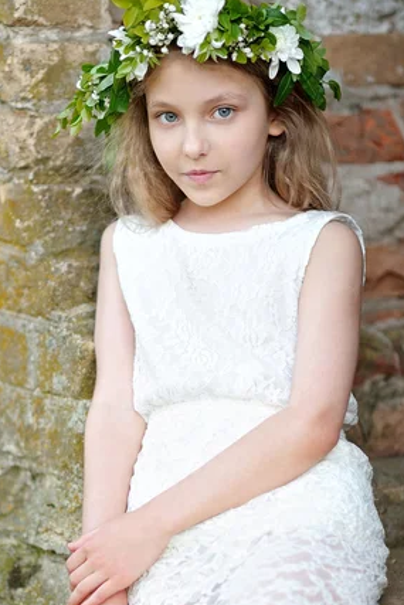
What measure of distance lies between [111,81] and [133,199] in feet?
0.90

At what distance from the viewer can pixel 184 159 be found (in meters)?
2.73

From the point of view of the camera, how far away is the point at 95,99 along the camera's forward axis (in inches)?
113

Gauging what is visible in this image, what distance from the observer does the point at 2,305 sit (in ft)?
10.6

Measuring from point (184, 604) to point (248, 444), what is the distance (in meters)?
0.33

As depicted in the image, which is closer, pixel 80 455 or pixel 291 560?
pixel 291 560

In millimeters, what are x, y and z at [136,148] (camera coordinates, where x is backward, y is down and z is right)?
(-2943, -330, -139)

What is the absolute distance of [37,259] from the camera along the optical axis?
3110 millimetres

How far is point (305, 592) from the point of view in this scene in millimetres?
2352

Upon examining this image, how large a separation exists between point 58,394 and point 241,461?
66 cm

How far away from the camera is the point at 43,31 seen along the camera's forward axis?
3.07 m

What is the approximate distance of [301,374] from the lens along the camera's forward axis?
262cm

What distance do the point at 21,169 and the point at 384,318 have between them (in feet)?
3.30

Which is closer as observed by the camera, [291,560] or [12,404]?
[291,560]

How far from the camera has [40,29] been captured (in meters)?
3.07

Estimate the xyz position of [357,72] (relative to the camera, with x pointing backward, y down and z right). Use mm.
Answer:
(-3372, -559, 380)

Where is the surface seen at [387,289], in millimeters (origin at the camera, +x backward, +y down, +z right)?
(-3477, -32, 468)

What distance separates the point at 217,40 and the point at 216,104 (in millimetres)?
128

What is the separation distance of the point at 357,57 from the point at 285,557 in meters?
1.44

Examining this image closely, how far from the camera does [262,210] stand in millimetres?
2876

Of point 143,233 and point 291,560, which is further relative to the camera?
point 143,233
